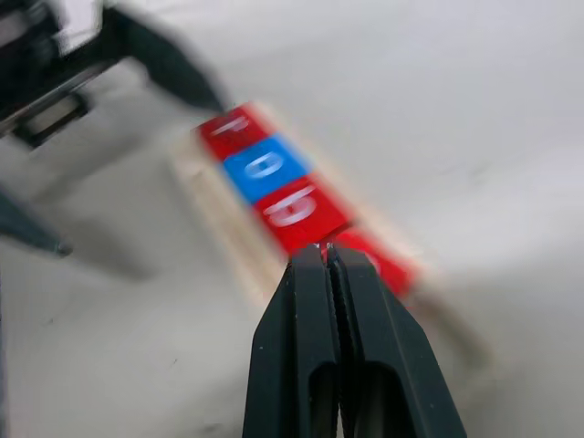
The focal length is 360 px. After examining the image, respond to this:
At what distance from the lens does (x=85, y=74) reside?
0.165m

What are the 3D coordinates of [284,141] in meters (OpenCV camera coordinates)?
(-0.002, -0.036, 0.168)

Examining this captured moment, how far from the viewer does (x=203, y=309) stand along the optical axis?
135mm

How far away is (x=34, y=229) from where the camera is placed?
0.112m

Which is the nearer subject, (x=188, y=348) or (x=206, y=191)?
(x=188, y=348)

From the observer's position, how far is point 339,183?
158 mm

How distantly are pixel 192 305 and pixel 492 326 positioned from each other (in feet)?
0.343

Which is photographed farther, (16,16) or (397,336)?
(16,16)

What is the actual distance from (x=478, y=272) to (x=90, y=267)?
0.155 meters

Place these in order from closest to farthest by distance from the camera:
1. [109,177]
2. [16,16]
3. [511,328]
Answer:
[511,328] → [16,16] → [109,177]

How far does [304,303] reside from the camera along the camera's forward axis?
0.068m

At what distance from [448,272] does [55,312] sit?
15.4 cm

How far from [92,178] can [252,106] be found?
0.301 feet

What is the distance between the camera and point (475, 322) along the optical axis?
117 millimetres

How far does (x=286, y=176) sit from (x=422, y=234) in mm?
60

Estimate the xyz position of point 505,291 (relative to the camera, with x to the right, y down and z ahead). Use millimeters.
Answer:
(75, 25, 123)

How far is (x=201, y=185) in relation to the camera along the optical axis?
166mm

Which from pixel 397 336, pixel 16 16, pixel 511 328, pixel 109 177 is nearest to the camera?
pixel 397 336

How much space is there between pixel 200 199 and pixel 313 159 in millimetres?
55

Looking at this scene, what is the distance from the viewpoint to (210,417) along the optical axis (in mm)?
113

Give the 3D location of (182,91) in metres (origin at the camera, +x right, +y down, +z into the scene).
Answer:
(-0.043, -0.051, 0.145)

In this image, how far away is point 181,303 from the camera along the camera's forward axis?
137mm
